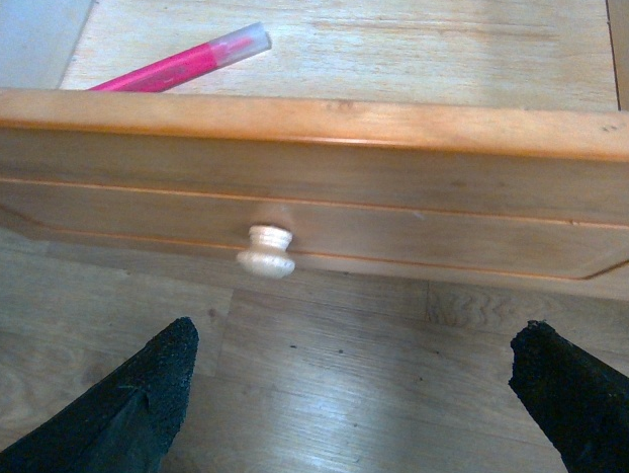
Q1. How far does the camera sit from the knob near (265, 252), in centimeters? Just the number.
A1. 16.6

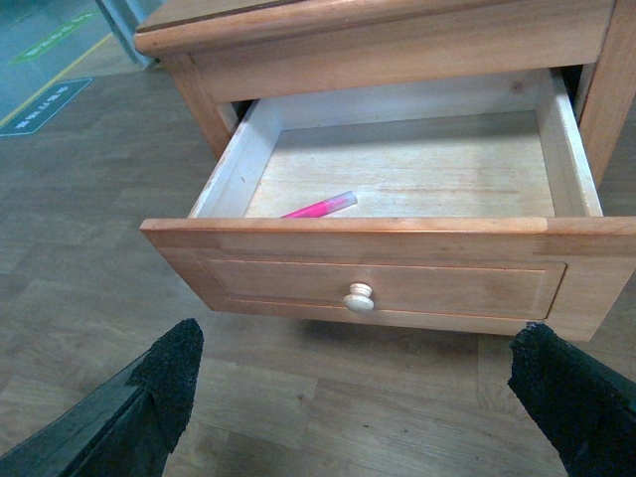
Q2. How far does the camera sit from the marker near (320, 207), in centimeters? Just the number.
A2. 43.8

